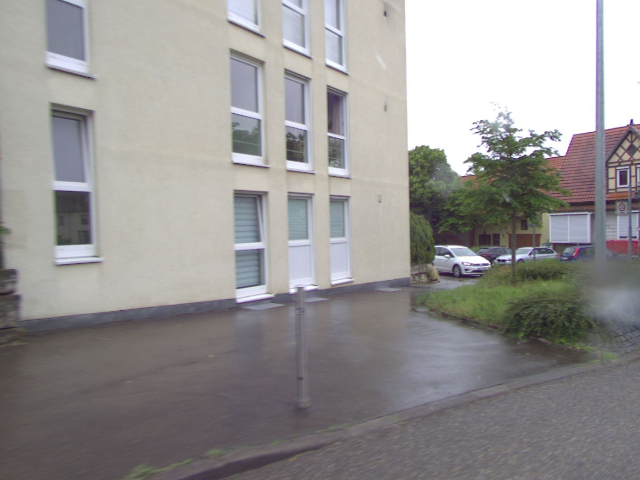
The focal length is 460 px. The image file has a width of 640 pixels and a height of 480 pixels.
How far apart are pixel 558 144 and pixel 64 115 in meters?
10.0

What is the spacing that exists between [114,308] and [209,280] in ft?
6.38

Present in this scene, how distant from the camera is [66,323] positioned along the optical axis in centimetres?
669

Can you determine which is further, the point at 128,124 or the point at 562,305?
the point at 128,124

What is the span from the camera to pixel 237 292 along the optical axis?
941 centimetres

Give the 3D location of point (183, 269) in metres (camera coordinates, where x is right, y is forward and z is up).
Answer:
(-2.48, 8.34, -0.51)

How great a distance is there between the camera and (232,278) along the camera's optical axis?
9286 millimetres

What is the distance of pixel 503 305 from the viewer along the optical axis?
7741mm

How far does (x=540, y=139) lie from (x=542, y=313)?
627 cm

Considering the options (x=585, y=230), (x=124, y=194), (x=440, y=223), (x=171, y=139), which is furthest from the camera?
(x=440, y=223)

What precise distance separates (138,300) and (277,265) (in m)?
3.42

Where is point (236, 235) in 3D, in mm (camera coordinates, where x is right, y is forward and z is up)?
(-1801, 9841, 99)

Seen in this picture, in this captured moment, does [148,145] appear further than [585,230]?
No

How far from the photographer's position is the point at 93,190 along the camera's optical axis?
7.11 metres

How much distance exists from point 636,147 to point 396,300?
103ft

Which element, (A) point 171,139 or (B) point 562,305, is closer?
(B) point 562,305

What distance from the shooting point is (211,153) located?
8.85m

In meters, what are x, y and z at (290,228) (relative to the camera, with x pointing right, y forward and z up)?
(-0.70, 10.72, 0.26)

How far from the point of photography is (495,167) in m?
11.5

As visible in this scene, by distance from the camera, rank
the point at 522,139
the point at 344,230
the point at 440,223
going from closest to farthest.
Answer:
the point at 522,139 < the point at 344,230 < the point at 440,223

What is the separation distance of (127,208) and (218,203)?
6.23ft

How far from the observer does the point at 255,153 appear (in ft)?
33.0

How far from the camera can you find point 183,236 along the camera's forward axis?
27.4 ft
